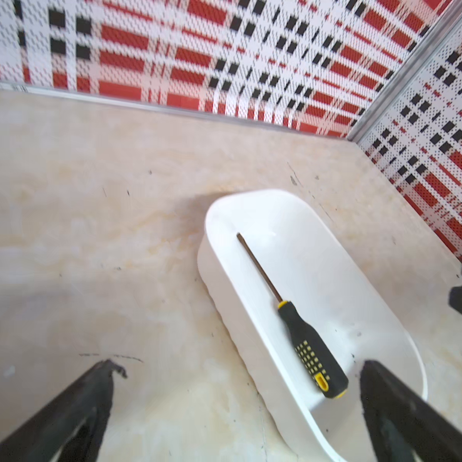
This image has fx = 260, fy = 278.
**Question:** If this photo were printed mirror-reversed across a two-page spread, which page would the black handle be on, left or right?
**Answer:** left

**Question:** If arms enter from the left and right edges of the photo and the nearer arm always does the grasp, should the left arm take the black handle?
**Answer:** no

